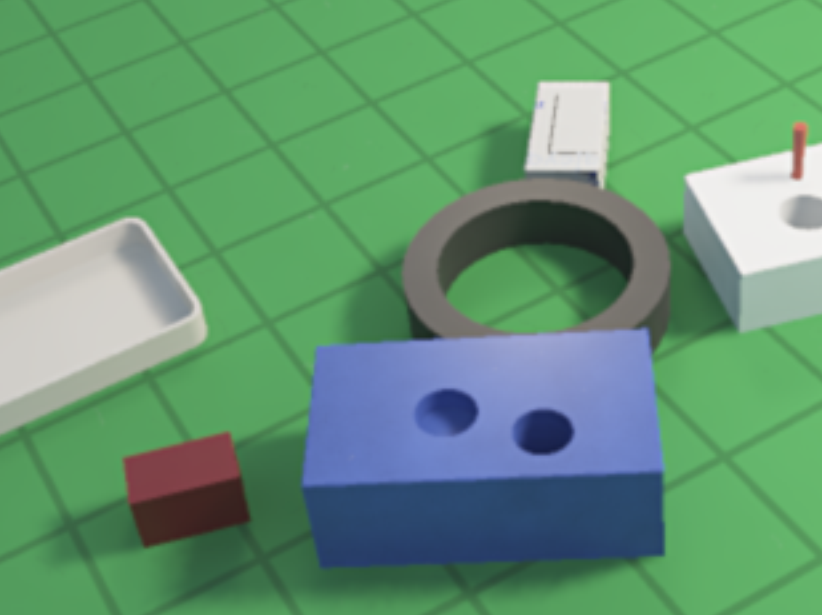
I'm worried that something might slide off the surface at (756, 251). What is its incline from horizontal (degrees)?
0 degrees
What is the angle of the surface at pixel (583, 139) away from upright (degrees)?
90 degrees
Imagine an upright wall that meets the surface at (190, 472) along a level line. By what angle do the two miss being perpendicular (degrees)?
1 degree
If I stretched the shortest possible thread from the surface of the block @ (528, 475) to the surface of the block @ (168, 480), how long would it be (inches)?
1.0 in
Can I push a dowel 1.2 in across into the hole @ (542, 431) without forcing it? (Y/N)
N
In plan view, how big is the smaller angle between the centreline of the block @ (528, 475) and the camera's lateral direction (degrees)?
2 degrees
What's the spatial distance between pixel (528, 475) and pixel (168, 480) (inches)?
5.0 in
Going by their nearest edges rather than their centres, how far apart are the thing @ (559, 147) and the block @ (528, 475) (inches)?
4.4 in
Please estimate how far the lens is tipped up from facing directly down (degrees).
47 degrees
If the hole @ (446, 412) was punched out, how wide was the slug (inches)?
0.9 in
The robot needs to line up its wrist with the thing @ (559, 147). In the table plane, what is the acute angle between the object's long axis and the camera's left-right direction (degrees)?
81 degrees
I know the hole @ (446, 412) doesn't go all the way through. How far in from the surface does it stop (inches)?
0.4 in
